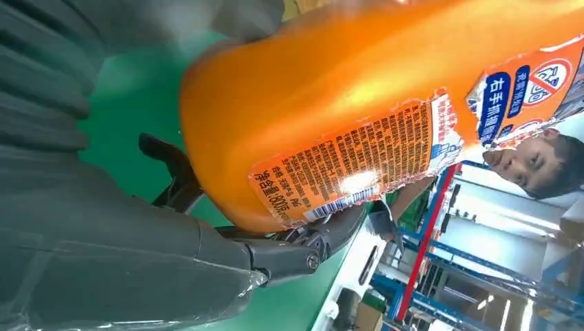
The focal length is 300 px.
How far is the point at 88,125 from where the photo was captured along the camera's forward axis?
0.215m

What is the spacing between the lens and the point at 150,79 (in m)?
0.244

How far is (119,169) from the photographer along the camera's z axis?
0.804ft
